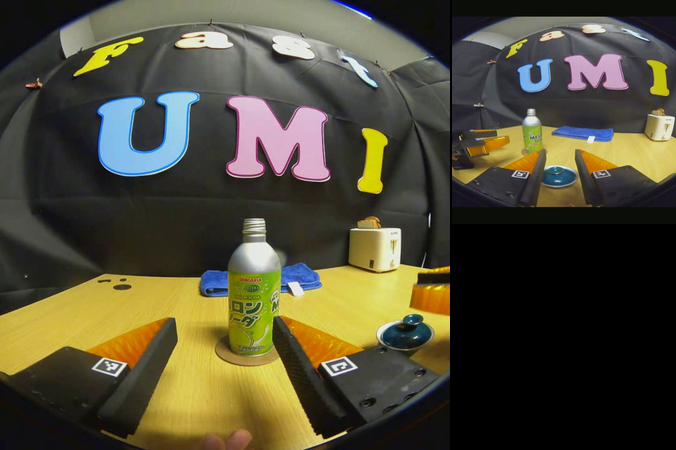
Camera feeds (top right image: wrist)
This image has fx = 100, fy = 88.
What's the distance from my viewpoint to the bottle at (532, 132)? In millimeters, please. 284 millimeters
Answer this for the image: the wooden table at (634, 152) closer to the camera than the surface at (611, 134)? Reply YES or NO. YES
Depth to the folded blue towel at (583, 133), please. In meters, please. 0.533 meters
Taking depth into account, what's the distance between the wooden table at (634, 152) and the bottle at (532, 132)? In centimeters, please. 40.4 centimeters
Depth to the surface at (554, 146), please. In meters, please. 0.382 meters
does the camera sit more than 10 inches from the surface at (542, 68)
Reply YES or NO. YES
